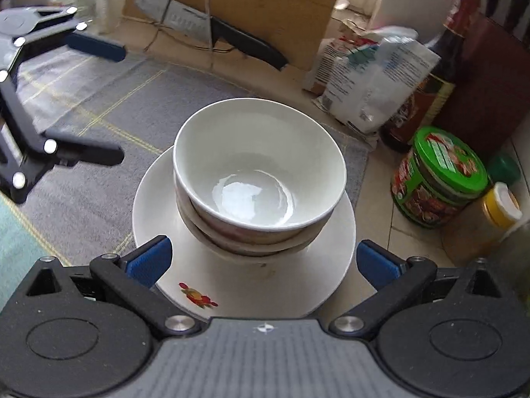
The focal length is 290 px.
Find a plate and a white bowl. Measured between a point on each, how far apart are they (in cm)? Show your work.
Plate: pixel (205, 284), depth: about 20.5 cm
White bowl: pixel (256, 164), depth: about 21.8 cm
Offset in the image plane: about 9.9 cm
Depth offset = 21.8 - 20.5 = 1.3 cm
Distance = sqrt(offset in the image plane^2 + depth offset^2) = sqrt(9.9^2 + 1.3^2) = 10.0 cm
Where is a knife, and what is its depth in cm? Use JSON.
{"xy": [183, 19], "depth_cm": 38.6}
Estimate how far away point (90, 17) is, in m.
0.501
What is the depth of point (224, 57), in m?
0.455
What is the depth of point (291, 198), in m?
0.207
